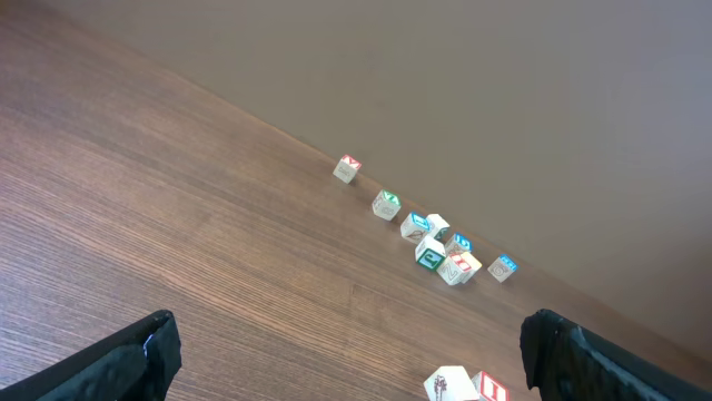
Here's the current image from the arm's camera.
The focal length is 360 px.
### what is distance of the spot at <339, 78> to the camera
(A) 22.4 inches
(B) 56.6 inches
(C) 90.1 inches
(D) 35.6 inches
A

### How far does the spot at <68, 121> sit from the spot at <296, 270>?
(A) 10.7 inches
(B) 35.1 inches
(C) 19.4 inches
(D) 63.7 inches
A

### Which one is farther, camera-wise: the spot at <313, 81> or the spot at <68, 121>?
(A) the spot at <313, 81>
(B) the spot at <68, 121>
A

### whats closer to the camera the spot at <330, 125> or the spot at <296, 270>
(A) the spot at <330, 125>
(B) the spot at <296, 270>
B

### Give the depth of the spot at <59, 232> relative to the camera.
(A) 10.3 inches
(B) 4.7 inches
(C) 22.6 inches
A

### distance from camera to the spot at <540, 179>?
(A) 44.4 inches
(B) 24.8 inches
B

